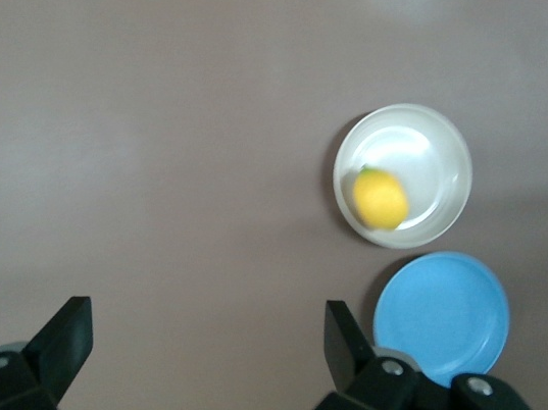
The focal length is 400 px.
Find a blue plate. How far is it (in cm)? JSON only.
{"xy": [442, 310], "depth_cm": 56.7}
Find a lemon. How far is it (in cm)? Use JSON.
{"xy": [379, 193], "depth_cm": 51.0}
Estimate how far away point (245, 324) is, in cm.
55.3
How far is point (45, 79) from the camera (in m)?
0.530
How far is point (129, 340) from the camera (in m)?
0.540
